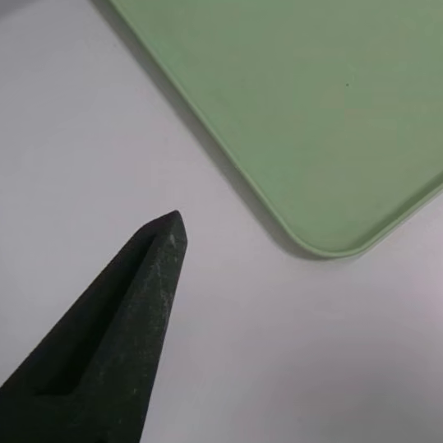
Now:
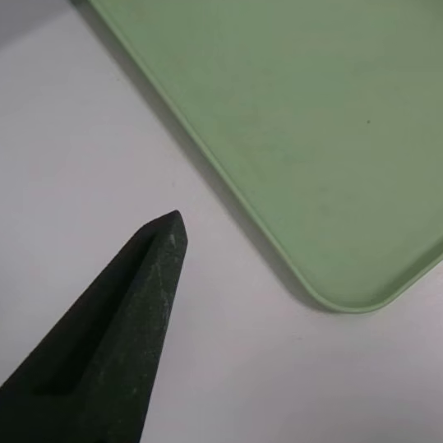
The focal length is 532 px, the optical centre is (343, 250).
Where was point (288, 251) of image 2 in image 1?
[274, 200]
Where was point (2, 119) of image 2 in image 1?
[7, 76]
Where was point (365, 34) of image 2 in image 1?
[345, 3]
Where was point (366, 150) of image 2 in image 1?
[348, 109]
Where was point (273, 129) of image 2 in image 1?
[260, 88]
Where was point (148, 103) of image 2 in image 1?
[143, 63]
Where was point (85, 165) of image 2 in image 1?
[85, 119]
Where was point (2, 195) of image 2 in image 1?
[7, 145]
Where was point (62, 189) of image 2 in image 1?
[62, 141]
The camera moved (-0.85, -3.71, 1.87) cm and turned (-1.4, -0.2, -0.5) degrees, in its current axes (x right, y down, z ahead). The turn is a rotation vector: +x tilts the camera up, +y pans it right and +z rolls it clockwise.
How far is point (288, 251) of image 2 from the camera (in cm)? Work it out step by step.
Match in image 1: (274, 200)
Lens distortion: small
With the camera's turn undone = (274, 200) rotated by (1.4, 0.2, 0.5) degrees = (276, 186)
Disparity in y = 186 - 251 = -65 px
Pixels from centre = 186 - 250 = -64 px
Depth = (focal length * move down - pixels from centre * move ahead) / disparity = (532 * (-3.71) - (-64) * 1.87) / (-65) = (-1973.72 - (-119.68)) / (-65) = -1854.04 / (-65) = 28.5 cm
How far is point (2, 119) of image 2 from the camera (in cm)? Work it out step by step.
Match in image 1: (7, 76)
Lens distortion: too large to triangulate
Depth ≈ 26.5 cm
